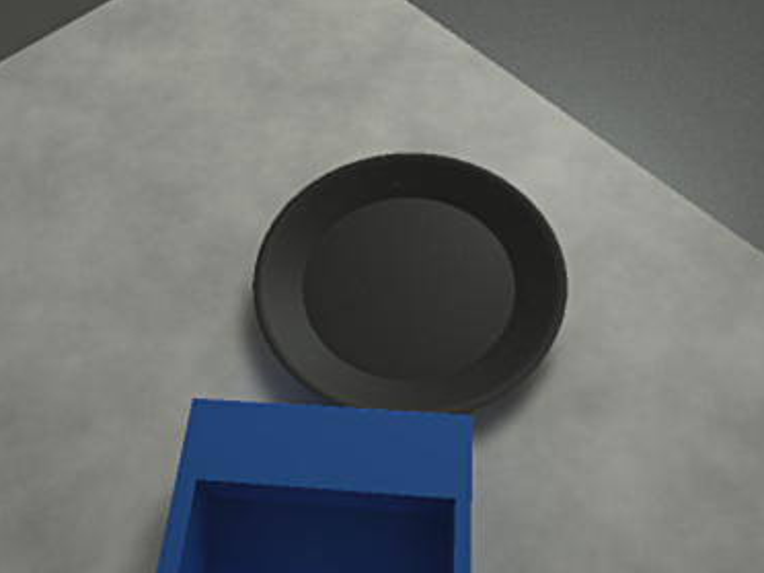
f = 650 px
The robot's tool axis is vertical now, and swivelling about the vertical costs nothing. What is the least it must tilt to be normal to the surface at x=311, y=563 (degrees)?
Roughly 0°
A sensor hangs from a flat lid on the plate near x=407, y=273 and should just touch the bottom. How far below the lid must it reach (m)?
Roughly 0.010 m
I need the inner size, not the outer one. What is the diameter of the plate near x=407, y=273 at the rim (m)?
Roughly 0.164 m
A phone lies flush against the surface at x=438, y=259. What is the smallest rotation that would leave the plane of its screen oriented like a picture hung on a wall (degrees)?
Roughly 90°
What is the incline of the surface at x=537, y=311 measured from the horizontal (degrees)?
Roughly 24°
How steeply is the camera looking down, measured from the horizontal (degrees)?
Roughly 59°
